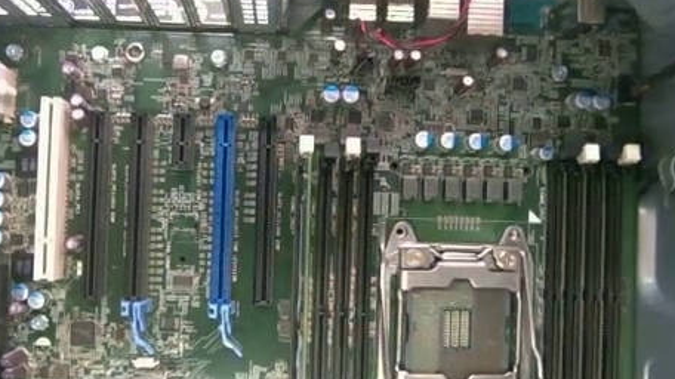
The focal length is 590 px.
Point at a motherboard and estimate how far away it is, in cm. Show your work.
Pixel: (324, 224)
Edge pixels: (15, 285), (632, 269)
Size in pixels = sqrt((632 - 15)**2 + (285 - 269)**2) = 617 px
Physical size ~ 30.3 cm
Depth = focal length * physical size / size in pixels = 590 * 30.3 / 617 = 29.0 cm
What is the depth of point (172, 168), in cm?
28.5
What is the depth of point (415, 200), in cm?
28.8
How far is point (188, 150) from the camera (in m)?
0.28
